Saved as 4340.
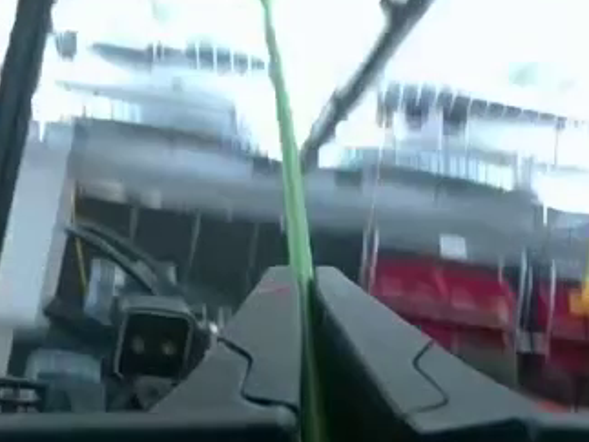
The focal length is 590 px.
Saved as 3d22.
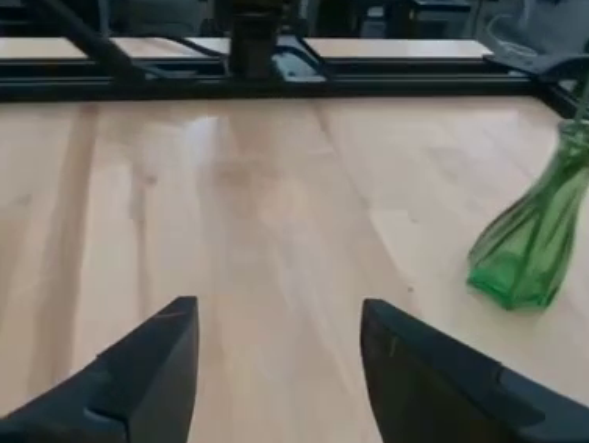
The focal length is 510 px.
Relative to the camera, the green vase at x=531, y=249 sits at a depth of 0.37 m.
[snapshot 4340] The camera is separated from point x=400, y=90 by 4.47 m.
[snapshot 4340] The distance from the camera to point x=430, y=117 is 4.69 m.
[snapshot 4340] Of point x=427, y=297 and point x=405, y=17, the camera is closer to point x=405, y=17.
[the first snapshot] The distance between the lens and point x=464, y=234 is 4.94 m.
